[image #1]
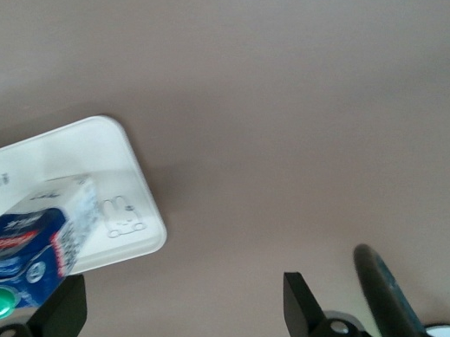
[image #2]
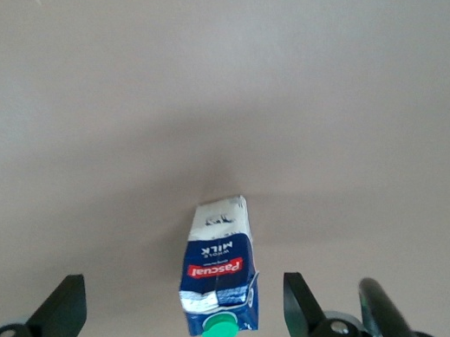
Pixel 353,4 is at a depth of 43.4cm.
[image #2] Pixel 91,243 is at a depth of 52.1cm.
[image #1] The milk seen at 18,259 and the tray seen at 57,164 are 19.4cm apart.
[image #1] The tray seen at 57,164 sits 44.9cm from the camera.
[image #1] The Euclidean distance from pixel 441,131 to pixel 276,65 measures 24.0cm.
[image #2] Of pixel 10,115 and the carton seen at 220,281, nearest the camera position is the carton seen at 220,281.
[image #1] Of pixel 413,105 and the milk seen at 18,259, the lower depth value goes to the milk seen at 18,259.
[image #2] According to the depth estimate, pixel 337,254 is 52.9cm from the camera.
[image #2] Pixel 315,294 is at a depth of 54.8cm.
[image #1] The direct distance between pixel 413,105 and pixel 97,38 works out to 40.8cm.
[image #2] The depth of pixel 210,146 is 48.2cm.
